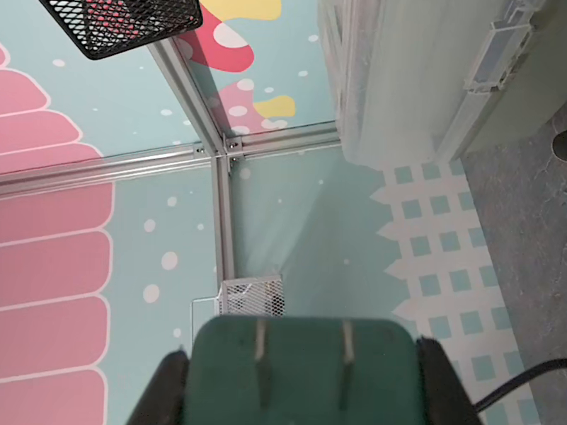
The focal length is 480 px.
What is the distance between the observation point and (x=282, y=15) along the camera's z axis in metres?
0.59

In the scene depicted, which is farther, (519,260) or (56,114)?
(56,114)

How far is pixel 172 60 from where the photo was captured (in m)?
0.59

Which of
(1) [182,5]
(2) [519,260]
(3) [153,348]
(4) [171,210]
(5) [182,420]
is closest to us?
(5) [182,420]

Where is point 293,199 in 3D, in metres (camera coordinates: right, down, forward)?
(0.019, -0.029, 0.877)

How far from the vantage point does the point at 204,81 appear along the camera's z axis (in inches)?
27.96

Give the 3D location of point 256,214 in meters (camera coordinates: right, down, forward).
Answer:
(-0.048, -0.003, 0.876)

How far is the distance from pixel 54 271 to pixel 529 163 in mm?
783

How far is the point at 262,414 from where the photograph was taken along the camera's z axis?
8.1 cm

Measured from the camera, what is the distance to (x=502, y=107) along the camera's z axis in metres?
0.40

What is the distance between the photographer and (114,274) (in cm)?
87.1

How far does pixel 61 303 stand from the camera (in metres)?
0.87

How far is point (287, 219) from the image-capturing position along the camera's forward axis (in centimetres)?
86.7

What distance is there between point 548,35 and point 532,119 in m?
0.16

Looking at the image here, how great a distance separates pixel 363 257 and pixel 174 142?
39.3 cm

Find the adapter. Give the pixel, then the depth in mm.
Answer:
(299, 416), 81 mm

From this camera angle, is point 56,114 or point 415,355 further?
point 56,114

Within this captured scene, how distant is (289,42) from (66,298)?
571 mm
